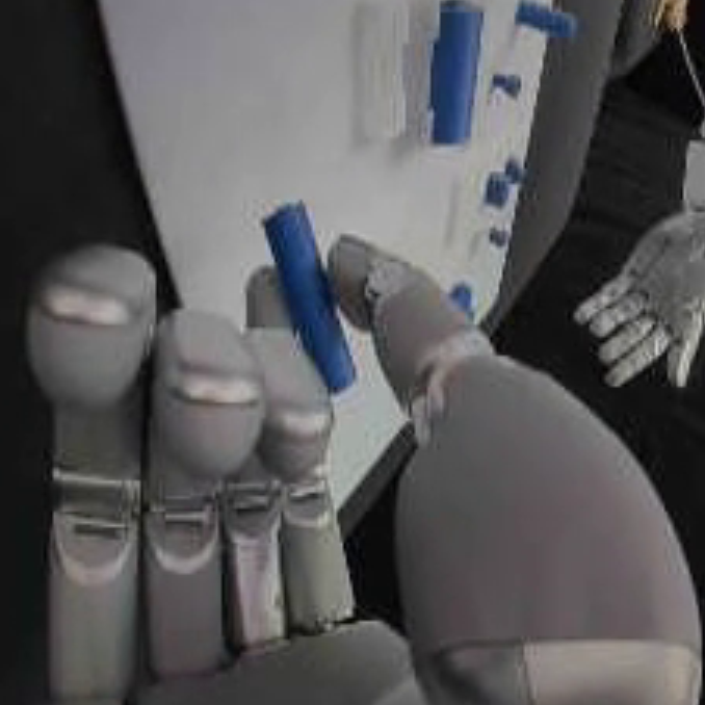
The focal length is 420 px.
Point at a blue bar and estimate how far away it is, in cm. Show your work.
Location: (457, 57)
Opposite edges: (446, 145), (461, 0)
Apparent size = sqrt((461 - 446)^2 + (145 - 0)^2) = 146 px
True size ≈ 6.2 cm
Depth = focal length * true size / apparent size = 420 * 6.2 / 146 = 17.8 cm
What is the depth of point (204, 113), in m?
0.128
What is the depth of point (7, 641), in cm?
14.2
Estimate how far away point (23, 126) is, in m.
0.085
